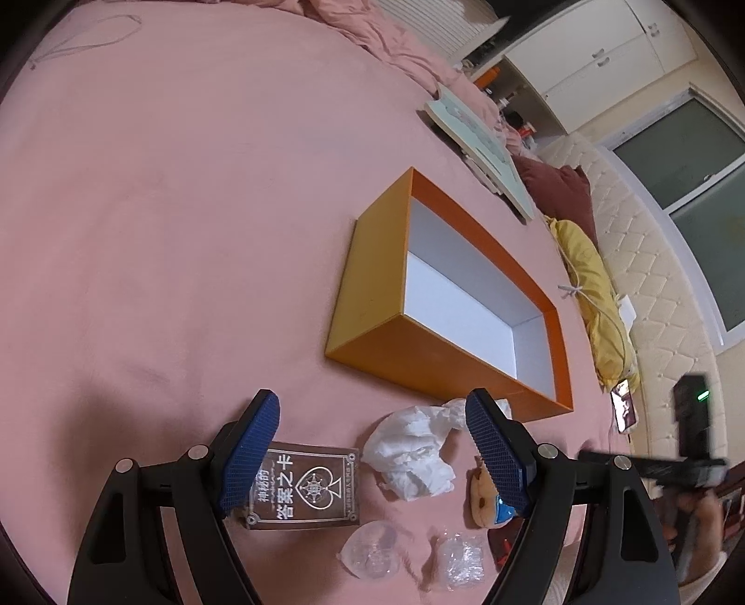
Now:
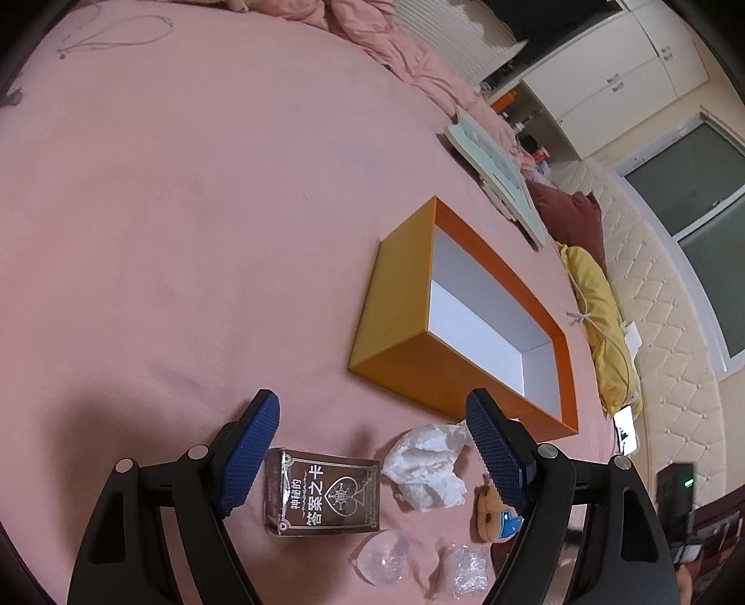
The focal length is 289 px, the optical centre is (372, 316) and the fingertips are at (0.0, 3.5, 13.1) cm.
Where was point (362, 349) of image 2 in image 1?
[338, 334]
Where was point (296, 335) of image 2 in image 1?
[265, 322]
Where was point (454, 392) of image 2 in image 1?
[437, 373]
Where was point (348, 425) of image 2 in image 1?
[324, 412]
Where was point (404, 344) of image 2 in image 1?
[379, 328]
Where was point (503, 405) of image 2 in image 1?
[492, 388]
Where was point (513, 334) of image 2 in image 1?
[502, 308]
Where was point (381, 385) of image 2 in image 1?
[358, 369]
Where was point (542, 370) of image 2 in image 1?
[533, 346]
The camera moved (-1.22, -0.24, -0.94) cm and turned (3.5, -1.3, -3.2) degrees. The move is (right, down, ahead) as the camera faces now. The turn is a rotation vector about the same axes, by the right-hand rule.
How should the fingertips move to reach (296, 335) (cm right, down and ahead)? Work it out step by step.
Match in image 1: (265, 322)
Lens distortion: too large to triangulate
Estimated depth ≈ 15.3 cm
Right of the camera = (x - centre x) * depth / focal length = (296 - 372) * 15.3 / 289 = -4.0 cm
Down from the camera = (y - centre y) * depth / focal length = (335 - 316) * 15.3 / 289 = 1.0 cm
From the fingertips = (right, down, depth) - fingertips = (-4.0, 1.0, 15.3) - (0.0, 3.5, 13.1) = (-4.0, -2.5, 2.2) cm
Would the fingertips close on that exact spot? no
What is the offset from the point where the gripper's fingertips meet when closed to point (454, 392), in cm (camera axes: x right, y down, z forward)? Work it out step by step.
Match in image 1: (437, 373)
Lens distortion: too large to triangulate
Estimated depth ≈ 16.6 cm
Right of the camera ≈ 5.0 cm
Down from the camera ≈ 4.6 cm
From the fingertips = (right, down, depth) - fingertips = (5.0, 4.6, 16.6) - (0.0, 3.5, 13.1) = (5.0, 1.1, 3.5) cm
Would the fingertips close on that exact spot? no
